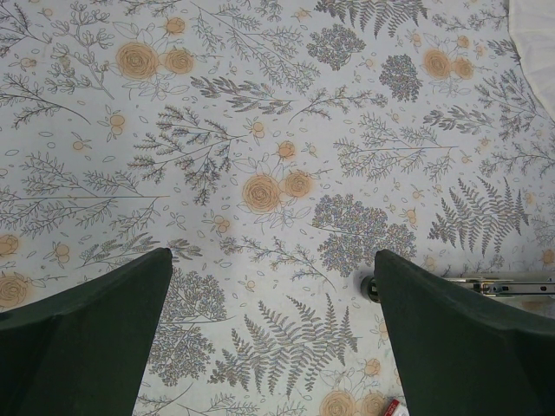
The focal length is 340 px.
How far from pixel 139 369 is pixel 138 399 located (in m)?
0.231

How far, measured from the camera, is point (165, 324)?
1.029 feet

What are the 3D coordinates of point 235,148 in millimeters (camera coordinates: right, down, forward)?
(-46, -66, 349)

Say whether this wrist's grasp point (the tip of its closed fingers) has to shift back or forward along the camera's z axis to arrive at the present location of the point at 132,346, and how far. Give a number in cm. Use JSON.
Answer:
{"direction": "back", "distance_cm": 4.0}

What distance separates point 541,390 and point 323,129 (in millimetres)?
341

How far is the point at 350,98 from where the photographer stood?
1.279ft

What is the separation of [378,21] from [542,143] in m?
0.280

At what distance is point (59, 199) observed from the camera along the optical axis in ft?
0.995

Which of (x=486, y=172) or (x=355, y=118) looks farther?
(x=486, y=172)

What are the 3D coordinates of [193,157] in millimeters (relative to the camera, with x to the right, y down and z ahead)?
(-86, -55, 338)

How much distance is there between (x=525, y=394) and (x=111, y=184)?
33.1 cm

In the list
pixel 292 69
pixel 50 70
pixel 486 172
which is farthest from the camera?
pixel 486 172

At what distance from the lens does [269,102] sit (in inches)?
14.34

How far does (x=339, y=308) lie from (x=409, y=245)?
0.366 ft

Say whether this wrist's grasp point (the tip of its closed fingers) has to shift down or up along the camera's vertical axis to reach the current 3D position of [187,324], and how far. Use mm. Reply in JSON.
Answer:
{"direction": "down", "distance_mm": 88}

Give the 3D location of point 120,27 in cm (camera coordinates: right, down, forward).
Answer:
(-15.9, -18.6, 33.4)

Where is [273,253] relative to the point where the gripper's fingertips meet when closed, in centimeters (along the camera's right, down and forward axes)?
(-0.2, 2.3, 19.8)

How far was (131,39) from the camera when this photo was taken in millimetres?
336

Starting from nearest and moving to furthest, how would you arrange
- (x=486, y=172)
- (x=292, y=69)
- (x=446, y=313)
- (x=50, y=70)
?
(x=446, y=313), (x=50, y=70), (x=292, y=69), (x=486, y=172)

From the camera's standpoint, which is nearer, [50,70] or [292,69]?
[50,70]

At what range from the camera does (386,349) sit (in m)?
0.365

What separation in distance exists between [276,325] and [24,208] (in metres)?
0.256

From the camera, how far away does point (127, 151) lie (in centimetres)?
32.2

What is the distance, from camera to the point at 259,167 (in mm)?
354

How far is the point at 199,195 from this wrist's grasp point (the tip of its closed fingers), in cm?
20.3

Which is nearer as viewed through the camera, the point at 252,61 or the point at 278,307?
the point at 278,307

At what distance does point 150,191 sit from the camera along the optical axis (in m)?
0.324
